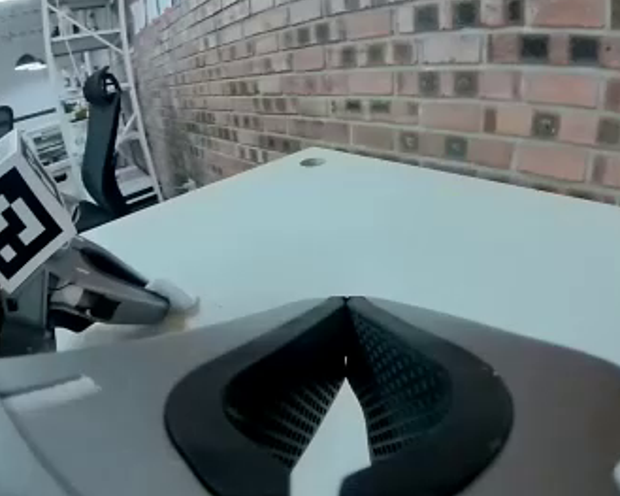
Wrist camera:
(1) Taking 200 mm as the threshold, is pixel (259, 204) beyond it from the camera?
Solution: Yes.
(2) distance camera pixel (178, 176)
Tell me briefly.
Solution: Estimated at 1801 mm.
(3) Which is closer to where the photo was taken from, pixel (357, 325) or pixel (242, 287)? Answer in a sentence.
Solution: Pixel (357, 325) is closest.
